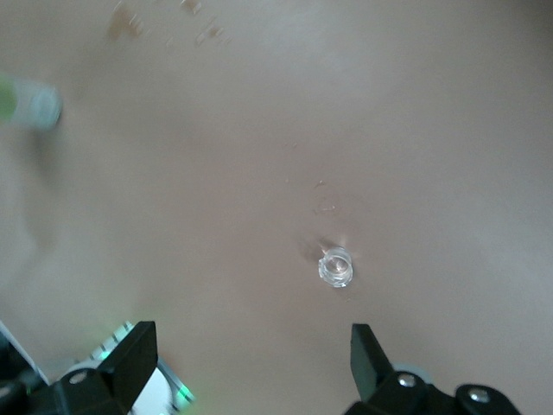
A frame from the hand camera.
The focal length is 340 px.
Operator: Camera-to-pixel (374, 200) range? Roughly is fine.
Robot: ~0.52 m
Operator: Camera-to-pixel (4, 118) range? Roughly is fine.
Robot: ~0.55 m
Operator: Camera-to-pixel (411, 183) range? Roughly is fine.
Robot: ~0.50 m
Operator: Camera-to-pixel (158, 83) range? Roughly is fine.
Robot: ~0.57 m
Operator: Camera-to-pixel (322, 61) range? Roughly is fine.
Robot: ~0.51 m
